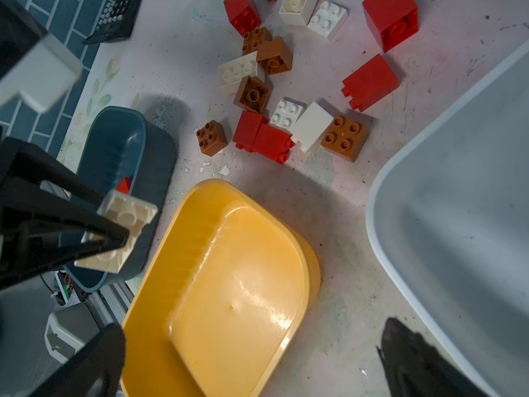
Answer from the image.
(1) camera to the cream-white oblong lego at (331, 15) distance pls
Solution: Around 28.8 centimeters
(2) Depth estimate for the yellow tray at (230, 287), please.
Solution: Around 30.6 centimeters
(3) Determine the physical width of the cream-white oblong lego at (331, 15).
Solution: Around 3.4 centimeters
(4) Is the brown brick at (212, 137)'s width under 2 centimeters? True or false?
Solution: False
